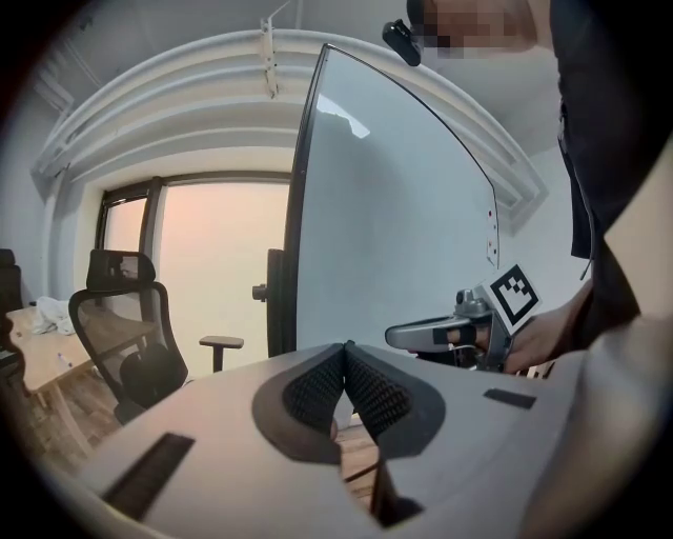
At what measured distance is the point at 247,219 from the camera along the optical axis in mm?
1032

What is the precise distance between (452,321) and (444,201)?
15.80 inches

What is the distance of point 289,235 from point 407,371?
191 millimetres

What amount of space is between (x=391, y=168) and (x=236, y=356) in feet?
4.827

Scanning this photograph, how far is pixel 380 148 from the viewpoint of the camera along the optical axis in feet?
0.914

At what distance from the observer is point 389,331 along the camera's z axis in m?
0.189

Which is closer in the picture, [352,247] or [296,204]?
[296,204]

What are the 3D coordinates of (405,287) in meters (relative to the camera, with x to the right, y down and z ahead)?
(0.144, 0.043, 0.324)

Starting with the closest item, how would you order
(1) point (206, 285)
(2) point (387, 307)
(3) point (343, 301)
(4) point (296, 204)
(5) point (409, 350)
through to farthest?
1. (5) point (409, 350)
2. (4) point (296, 204)
3. (3) point (343, 301)
4. (2) point (387, 307)
5. (1) point (206, 285)

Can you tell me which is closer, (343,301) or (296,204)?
(296,204)

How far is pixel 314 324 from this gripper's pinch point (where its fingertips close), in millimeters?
131

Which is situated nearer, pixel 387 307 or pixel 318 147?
pixel 318 147

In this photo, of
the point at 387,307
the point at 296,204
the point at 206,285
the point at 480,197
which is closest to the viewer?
the point at 296,204

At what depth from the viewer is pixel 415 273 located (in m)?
0.340

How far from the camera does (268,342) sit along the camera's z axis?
0.620ft

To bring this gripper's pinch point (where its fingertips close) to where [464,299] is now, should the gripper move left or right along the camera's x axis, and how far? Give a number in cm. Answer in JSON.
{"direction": "right", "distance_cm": 16.4}

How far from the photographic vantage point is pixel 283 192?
1.090 meters

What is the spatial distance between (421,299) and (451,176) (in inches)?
17.34

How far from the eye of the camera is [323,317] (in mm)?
236

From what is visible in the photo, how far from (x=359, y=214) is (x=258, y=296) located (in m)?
0.199

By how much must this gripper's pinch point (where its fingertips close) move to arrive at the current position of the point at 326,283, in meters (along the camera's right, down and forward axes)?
(-0.025, -0.030, 0.126)

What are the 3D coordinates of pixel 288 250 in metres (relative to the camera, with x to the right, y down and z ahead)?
(-0.064, -0.023, 0.201)

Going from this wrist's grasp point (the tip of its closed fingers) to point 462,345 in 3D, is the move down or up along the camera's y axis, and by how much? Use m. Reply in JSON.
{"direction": "down", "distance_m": 0.035}

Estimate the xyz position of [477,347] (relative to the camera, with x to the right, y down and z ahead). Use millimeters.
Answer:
(167, 96, 142)

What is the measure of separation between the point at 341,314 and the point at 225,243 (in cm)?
112.7

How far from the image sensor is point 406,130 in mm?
321

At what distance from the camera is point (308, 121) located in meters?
0.202
